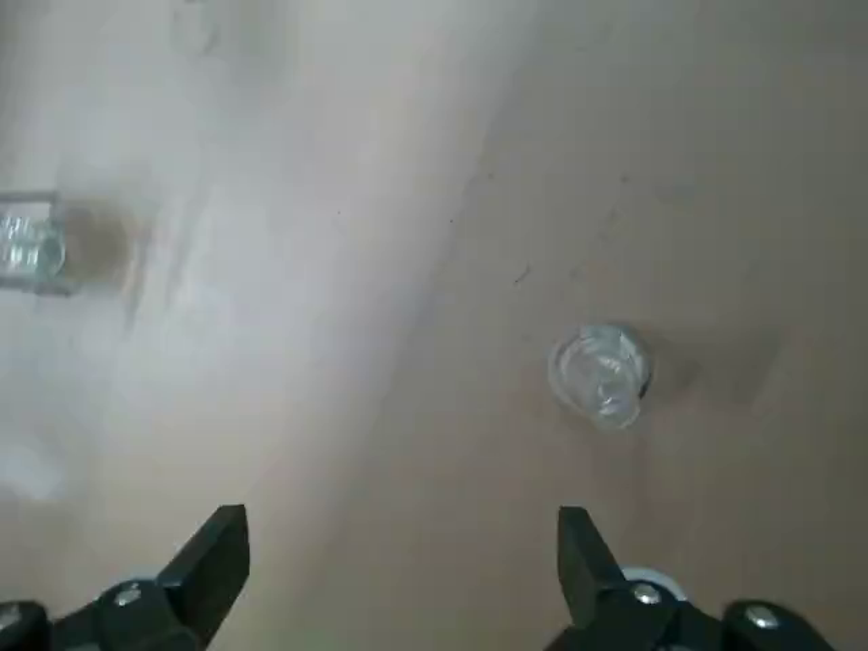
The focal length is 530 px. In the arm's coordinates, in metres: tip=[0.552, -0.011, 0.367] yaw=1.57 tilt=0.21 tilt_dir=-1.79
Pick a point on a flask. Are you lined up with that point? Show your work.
Flask: at (601, 373)
Where the gripper would land: (503, 355)
Offset right in the image ≈ 0.092 m
Offset up in the image ≈ -0.016 m
Image right, in the arm's axes = (cos(yaw), sin(yaw)) = (cos(1.57), sin(1.57)) = (0.001, 1.000)
Image up, in the arm's axes = (-sin(yaw), cos(yaw)) = (-1.000, 0.001)
Move = offset right × image right + offset up × image up = 0.092 × (0.001, 1.000) + (-0.016) × (-1.000, 0.001) = (0.016, 0.092) m
Target = tip + move = (0.552, -0.011) + (0.016, 0.092) = (0.568, 0.081) m
Length of the move = √(0.016² + 0.092²) = 0.093 m
Lined up (within 0.02 m)? 0.093 ≥ 0.02, so no
